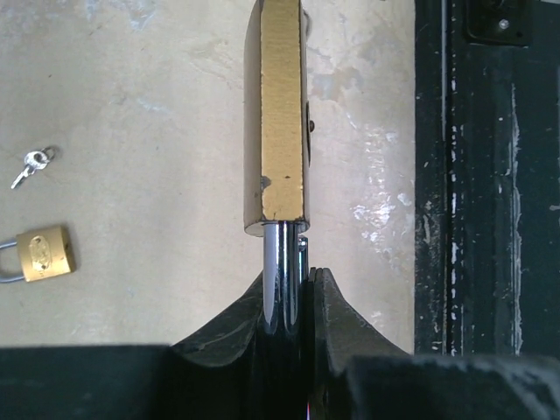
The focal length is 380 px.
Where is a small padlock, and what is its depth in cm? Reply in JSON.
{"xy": [43, 245], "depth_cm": 27.9}
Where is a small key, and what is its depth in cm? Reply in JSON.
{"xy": [38, 157], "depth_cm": 29.2}
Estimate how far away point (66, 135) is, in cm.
29.8
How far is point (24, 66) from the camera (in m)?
0.297
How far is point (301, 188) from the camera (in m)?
0.077
